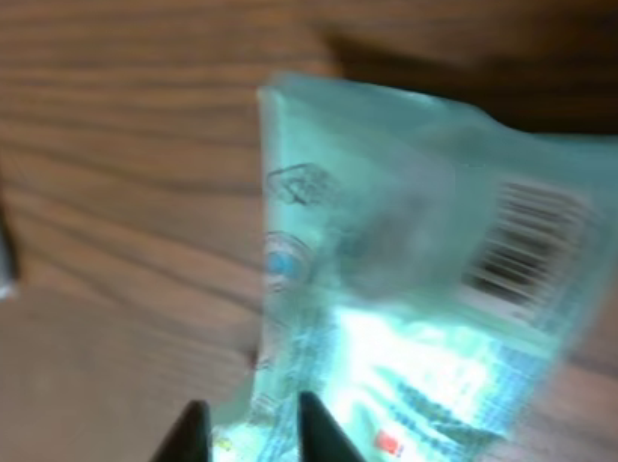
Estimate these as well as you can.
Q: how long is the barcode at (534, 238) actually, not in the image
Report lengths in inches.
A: 1.0
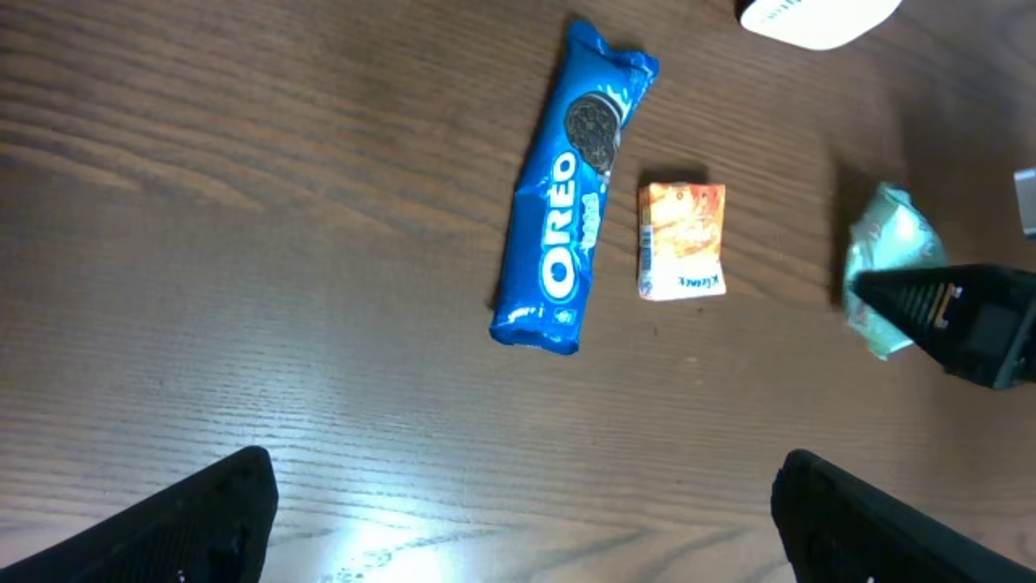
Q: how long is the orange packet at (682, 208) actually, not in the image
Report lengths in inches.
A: 2.8
